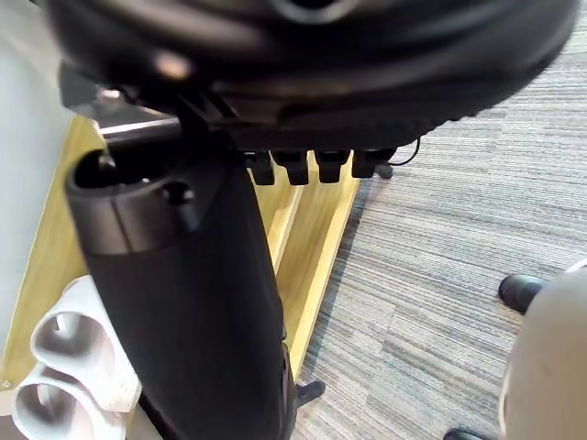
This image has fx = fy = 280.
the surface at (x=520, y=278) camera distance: 47 cm.
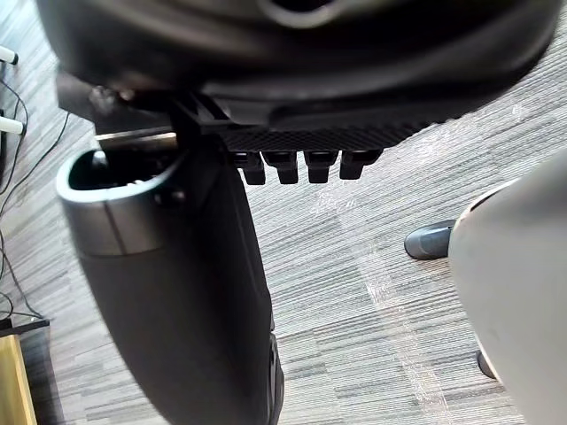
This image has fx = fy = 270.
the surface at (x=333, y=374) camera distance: 61 cm.
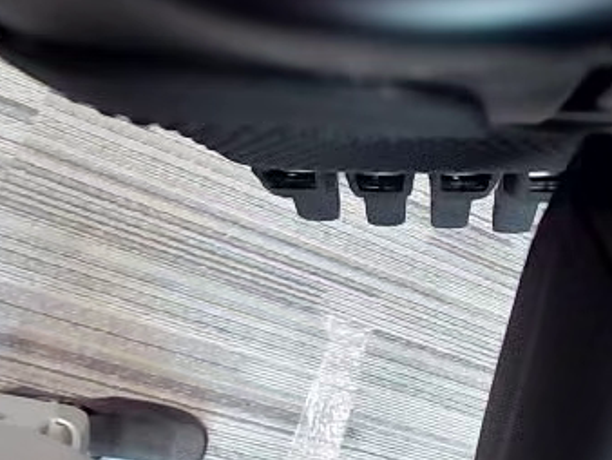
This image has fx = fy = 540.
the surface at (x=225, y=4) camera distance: 5 cm.
